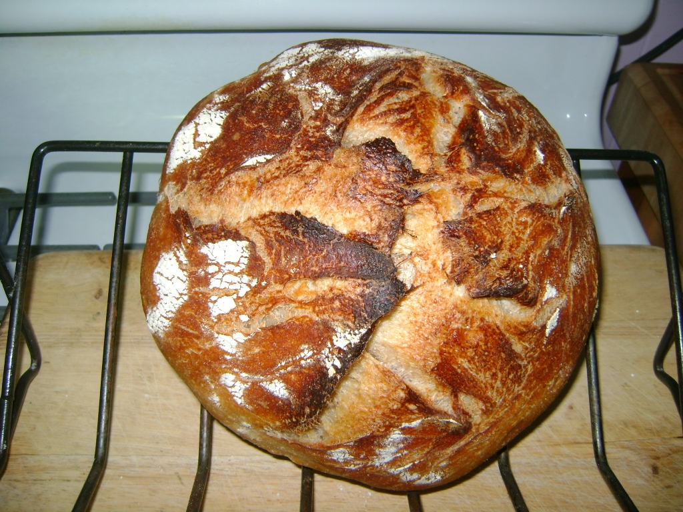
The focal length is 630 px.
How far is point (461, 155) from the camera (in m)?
0.33
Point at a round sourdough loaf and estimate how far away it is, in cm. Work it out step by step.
Pixel: (370, 261)
Opposite edges: (169, 152), (571, 371)
Span in pixels = √((571 − 169)² + (371 − 152)²) = 458 px
Physical span ≈ 24.0 cm
Distance from the camera = focal length × physical span / span in pixels = 630 × 24.0 / 458 = 33.0 cm
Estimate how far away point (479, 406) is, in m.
0.33
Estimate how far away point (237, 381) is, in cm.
33.1
